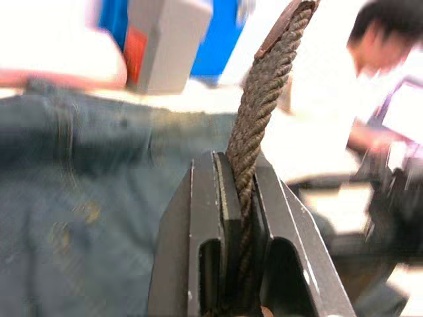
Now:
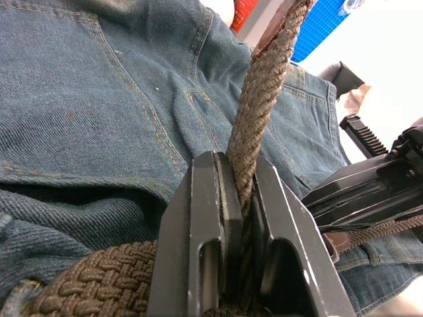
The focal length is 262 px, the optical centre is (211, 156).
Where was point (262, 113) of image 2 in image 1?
moved
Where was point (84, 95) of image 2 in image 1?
out of view
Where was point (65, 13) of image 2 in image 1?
out of view
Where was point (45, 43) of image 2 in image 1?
out of view
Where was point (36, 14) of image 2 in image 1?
out of view
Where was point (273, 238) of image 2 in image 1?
on the gripper
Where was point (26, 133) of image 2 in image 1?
out of view
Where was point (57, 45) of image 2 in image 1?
out of view
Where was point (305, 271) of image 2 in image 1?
on the gripper
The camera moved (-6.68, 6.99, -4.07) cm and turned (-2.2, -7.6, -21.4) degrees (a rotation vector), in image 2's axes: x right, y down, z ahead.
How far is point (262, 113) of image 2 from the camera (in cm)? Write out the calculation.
Same point in image 1: it moved, so can't triangulate
Estimated depth ≈ 6.7 cm
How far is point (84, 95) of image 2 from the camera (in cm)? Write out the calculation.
Same point in image 1: out of view, so can't triangulate
Estimated depth ≈ 13.3 cm
